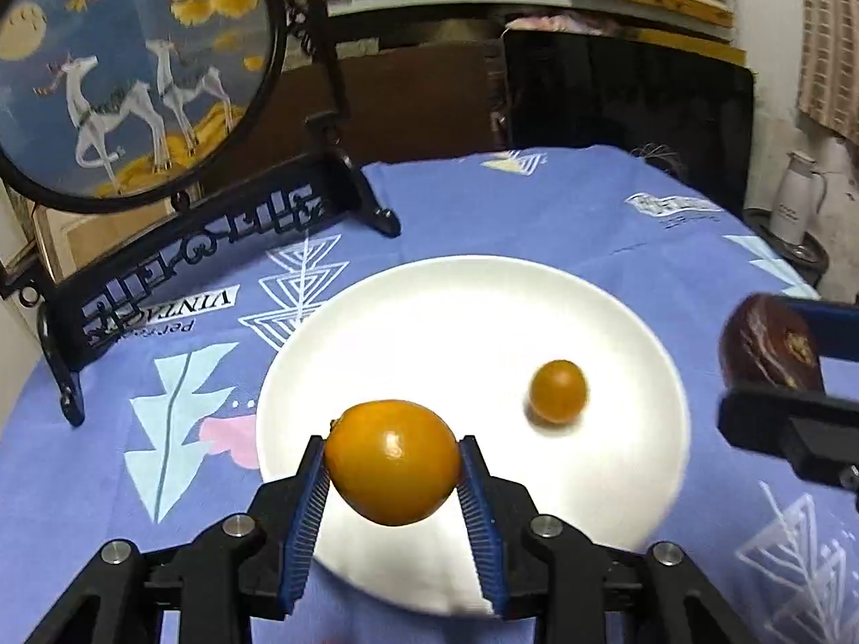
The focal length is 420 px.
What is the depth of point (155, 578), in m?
0.062
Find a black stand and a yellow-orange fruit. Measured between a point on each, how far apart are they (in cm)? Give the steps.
Black stand: pixel (127, 71), depth ~ 24.6 cm
Yellow-orange fruit: pixel (392, 460), depth ~ 10.0 cm
Gap in the image plane ~ 35.0 cm
Depth gap = 24.6 - 10.0 = 14.6 cm
Straight-line distance = sqrt(gap in the image plane**2 + depth gap**2) = sqrt(35.0**2 + 14.6**2) = 37.9 cm
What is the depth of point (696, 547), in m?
0.164
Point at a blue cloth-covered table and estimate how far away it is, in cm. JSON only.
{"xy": [566, 199], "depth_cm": 44.0}
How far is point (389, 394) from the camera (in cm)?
27.0
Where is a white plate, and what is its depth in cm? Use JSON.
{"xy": [620, 334], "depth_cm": 25.4}
